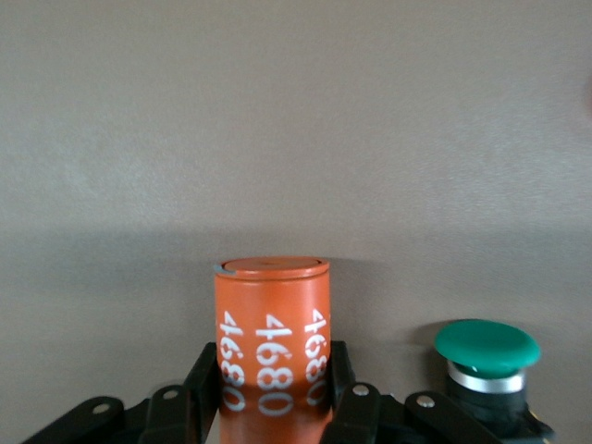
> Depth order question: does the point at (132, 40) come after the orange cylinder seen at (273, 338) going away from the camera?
yes
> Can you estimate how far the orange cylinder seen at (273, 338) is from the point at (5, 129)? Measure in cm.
approx. 17.3 cm
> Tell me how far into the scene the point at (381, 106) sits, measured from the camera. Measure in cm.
approx. 16.4 cm
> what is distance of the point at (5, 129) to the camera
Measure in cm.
approx. 17.9 cm
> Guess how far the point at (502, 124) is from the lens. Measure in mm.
approx. 160 mm
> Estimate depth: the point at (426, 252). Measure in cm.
approx. 16.5 cm
